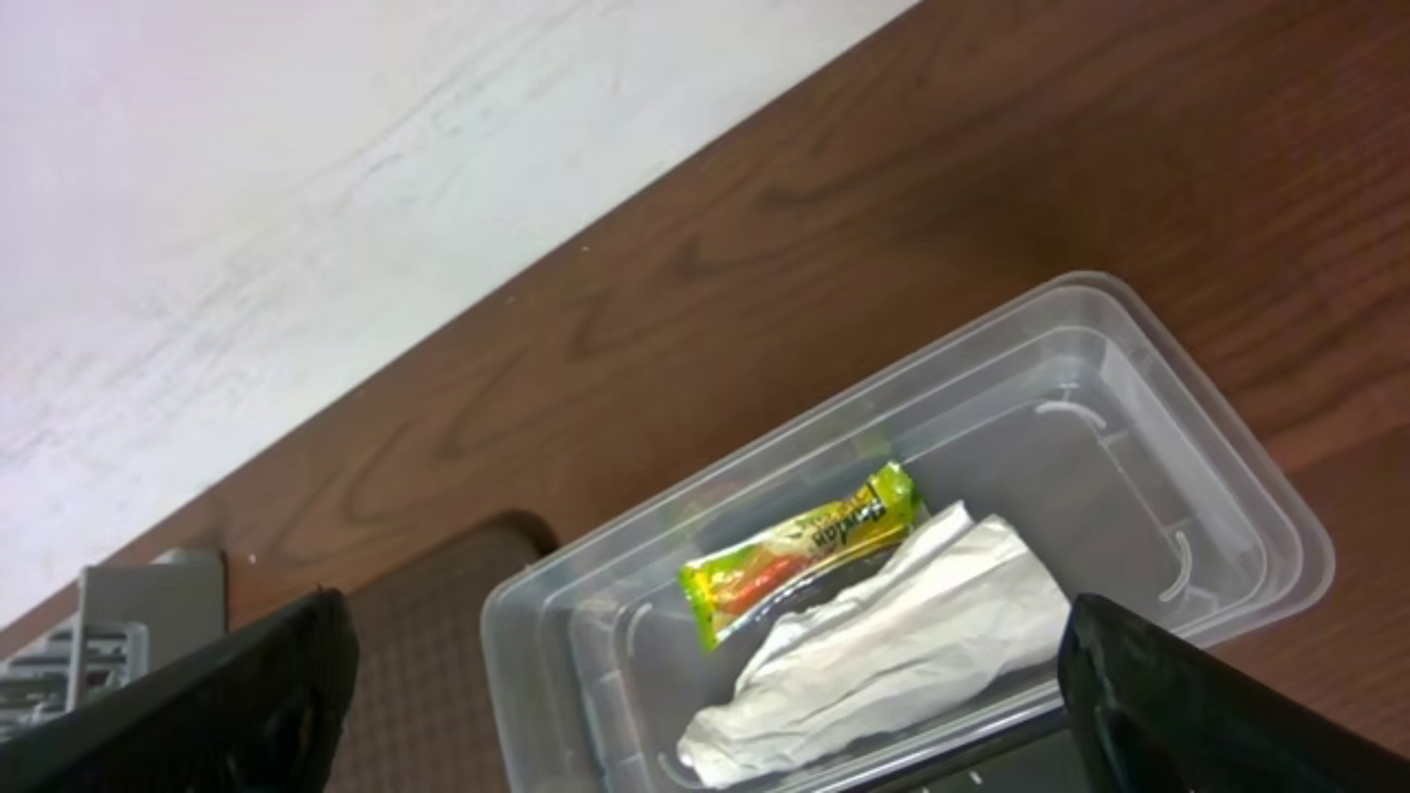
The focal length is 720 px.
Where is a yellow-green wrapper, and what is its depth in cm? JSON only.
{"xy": [741, 576], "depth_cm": 36.6}
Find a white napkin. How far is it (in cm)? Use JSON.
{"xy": [869, 661], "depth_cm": 33.1}
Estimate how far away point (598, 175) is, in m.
0.504
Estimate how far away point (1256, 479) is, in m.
0.291
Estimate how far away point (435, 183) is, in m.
0.467
